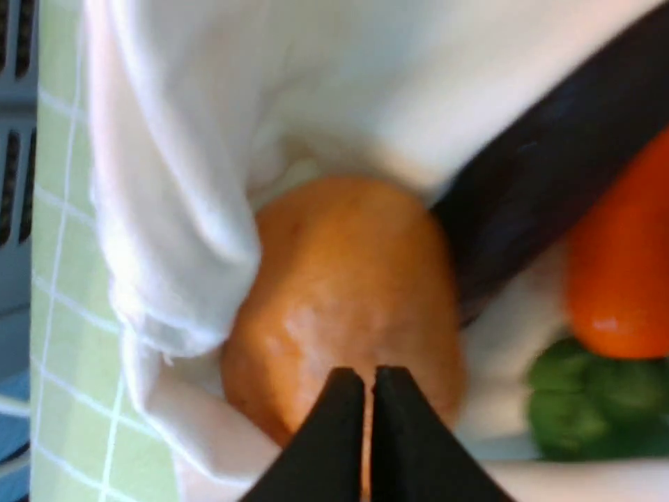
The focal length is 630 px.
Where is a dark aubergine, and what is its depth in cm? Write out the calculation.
Position in the image: (567, 154)
Endpoints: (549, 91), (623, 169)
Apparent size = √((623 - 549)² + (169 - 91)²) = 108 px
Physical size ≈ 2.7 cm
Depth = focal length · physical size / apparent size = 630 · 2.7 / 108 = 15.8 cm
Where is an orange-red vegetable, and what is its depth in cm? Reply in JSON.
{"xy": [644, 265], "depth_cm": 16.2}
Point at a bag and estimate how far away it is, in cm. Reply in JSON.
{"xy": [184, 139], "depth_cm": 15.8}
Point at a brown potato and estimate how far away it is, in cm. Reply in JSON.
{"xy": [344, 279], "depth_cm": 16.5}
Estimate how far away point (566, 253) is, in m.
0.18
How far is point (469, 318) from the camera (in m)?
0.20
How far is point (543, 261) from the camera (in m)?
0.19
